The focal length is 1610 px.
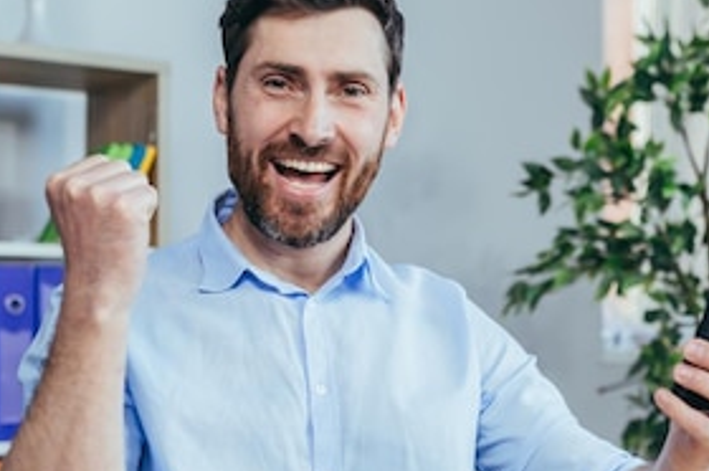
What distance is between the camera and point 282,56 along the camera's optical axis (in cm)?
161

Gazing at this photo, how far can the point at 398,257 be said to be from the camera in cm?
343

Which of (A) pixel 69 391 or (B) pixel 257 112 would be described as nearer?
(A) pixel 69 391

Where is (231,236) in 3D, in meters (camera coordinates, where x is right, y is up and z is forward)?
(-0.12, 0.00, 1.66)

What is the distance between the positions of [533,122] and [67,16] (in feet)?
3.80

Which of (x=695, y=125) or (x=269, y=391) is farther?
(x=695, y=125)

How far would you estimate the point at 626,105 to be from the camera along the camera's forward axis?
10.9ft

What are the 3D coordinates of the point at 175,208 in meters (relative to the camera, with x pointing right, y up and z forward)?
(-0.34, 0.05, 3.17)

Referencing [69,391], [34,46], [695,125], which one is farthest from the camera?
[695,125]

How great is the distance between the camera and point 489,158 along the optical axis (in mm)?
3601

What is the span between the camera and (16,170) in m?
2.96

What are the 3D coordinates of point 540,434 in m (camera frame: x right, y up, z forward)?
(0.19, -0.20, 1.64)

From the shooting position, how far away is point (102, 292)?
1.21 meters

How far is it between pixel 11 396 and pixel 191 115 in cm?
79

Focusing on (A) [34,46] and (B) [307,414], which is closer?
(B) [307,414]

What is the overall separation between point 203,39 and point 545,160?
3.00ft

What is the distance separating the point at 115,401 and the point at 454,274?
231cm

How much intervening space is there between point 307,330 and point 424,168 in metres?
1.91

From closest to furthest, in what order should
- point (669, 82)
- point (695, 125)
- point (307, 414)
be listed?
point (307, 414), point (669, 82), point (695, 125)

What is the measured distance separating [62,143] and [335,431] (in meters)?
1.57

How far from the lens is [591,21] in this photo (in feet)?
12.6

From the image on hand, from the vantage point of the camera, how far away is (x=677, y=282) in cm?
340

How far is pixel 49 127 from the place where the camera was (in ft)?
9.80
